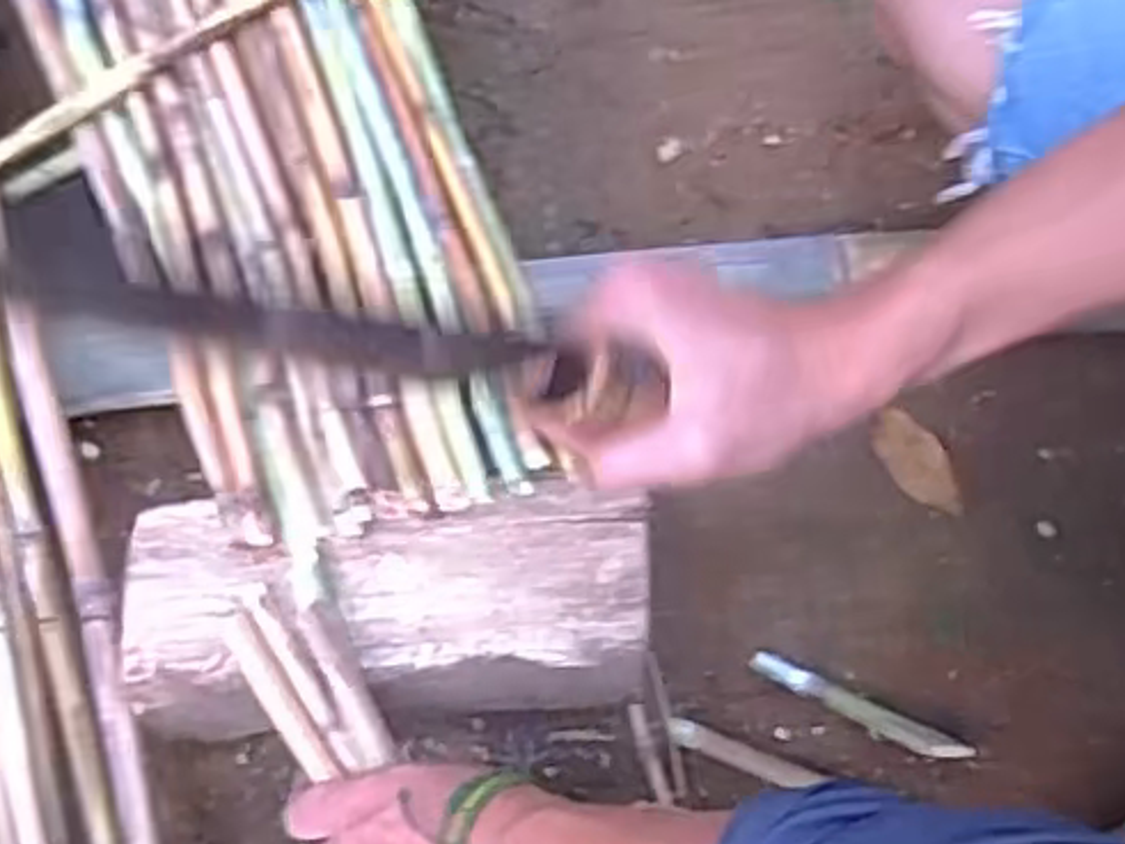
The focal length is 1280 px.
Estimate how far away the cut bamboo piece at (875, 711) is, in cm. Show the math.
Endpoints: (750, 658), (968, 759)
Actual size ≈ 13.9 cm
Apparent size = √((968 − 750)² + (759 − 658)²) = 240 px
Depth = focal length × actual size ÷ apparent size = 1280 × 13.9 ÷ 240 = 74.1 cm
